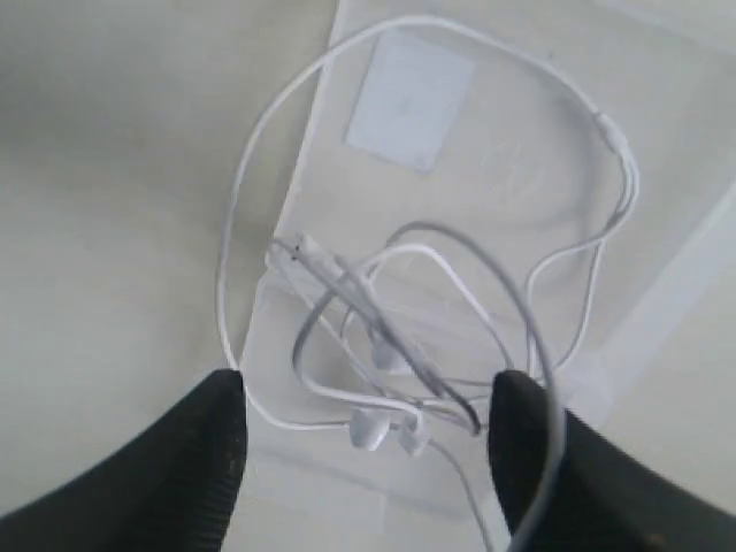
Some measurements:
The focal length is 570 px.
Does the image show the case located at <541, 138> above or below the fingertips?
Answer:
above
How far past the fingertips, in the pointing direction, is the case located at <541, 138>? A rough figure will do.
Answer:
about 0.05 m
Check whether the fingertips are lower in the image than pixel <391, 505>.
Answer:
no
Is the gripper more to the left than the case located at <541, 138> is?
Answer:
yes
